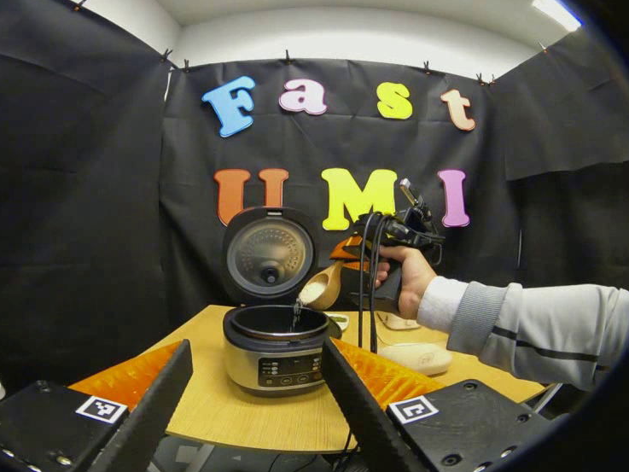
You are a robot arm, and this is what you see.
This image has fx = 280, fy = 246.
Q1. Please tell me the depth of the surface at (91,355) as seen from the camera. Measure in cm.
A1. 62.0 cm

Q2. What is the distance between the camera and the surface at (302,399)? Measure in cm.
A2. 41.3 cm

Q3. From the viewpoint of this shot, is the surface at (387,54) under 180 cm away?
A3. Yes

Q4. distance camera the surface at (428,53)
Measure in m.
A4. 1.197 m

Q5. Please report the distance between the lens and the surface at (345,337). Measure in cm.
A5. 73.1 cm

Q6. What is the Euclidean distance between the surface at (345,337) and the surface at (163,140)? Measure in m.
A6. 1.153 m

